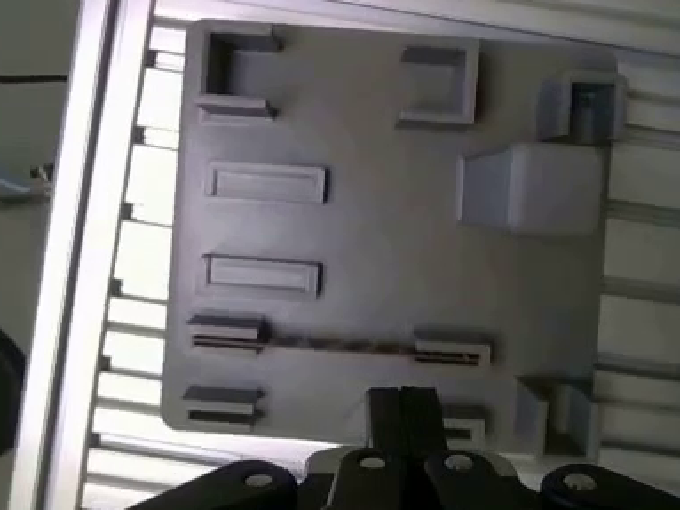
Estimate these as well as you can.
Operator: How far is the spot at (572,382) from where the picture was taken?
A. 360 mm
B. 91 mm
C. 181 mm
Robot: A
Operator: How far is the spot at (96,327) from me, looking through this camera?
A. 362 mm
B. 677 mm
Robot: A
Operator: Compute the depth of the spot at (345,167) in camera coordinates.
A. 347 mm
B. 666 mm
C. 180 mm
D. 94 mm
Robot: A
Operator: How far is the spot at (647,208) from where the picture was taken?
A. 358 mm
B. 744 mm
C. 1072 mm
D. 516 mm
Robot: A
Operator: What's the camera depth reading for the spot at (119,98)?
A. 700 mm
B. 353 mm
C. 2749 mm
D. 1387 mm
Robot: B
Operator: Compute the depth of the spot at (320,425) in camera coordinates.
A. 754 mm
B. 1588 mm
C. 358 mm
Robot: C
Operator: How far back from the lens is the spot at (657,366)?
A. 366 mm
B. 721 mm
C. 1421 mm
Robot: A
